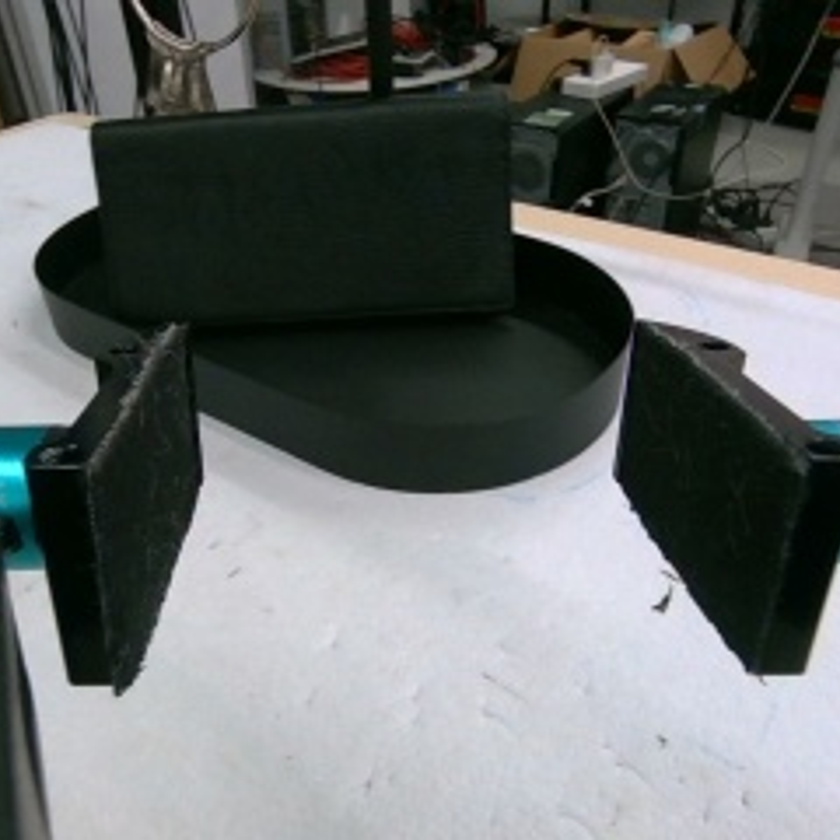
Width of the black wallet please. Measure in inches. -> 3.6
How long is the black wallet? Measure in inches. -> 7.2
Please tell me the depth of the black tray as seen from the camera. Measure in inches. -> 11.9
